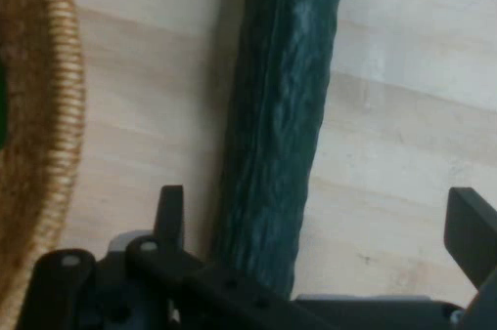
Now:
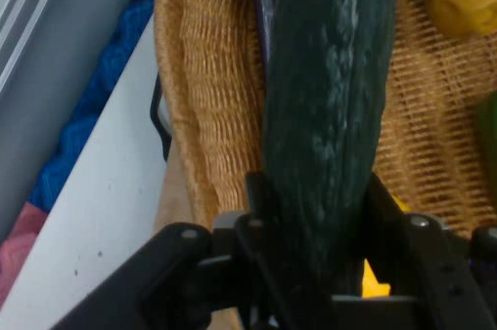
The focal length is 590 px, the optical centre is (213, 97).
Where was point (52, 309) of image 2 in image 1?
out of view
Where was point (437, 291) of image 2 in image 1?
on the gripper
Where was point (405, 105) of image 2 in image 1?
out of view
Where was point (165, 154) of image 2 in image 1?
out of view
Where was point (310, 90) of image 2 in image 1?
moved
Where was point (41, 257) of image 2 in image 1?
out of view
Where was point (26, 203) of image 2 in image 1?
out of view
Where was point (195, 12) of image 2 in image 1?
out of view
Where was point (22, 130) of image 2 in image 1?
out of view
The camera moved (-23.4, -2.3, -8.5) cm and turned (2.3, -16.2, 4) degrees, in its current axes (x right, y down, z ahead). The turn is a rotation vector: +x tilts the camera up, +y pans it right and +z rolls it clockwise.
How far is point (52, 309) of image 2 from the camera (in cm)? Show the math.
In image 1: out of view, so can't triangulate
Estimated depth ≈ 44.0 cm
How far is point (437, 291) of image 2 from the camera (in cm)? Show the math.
In image 1: it moves with the camera, so can't triangulate
Estimated depth ≈ 10.2 cm
